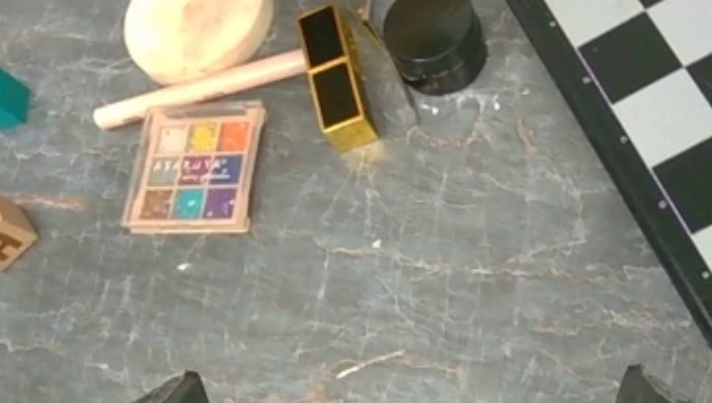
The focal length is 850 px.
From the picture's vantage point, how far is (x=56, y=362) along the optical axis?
0.451 meters

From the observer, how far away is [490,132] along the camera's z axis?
1.362 ft

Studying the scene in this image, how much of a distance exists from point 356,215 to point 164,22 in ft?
0.564

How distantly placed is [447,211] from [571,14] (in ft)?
0.355

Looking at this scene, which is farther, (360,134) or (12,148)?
(12,148)

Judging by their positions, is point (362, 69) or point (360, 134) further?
point (362, 69)

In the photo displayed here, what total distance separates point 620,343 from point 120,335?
25.1 centimetres

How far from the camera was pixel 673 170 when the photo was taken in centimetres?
35.3

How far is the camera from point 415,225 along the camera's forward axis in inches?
16.12

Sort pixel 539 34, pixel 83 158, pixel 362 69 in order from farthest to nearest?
pixel 83 158
pixel 362 69
pixel 539 34

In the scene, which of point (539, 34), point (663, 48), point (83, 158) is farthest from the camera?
point (83, 158)

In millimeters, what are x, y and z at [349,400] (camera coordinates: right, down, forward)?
(-3, 91, 385)

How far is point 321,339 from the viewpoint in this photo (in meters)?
0.402

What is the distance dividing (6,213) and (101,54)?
0.114m

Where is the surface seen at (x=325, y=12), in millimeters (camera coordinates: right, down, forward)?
(-14, -96, 452)

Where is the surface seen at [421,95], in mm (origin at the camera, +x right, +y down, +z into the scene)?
(34, -53, 438)

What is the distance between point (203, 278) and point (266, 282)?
3.6 centimetres

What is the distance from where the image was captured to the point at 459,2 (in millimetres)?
413

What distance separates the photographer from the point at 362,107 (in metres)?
0.422

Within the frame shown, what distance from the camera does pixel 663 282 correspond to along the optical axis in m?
0.356

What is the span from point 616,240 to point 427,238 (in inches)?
3.46

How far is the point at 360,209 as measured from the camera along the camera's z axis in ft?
1.389

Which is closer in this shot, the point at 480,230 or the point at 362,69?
the point at 480,230
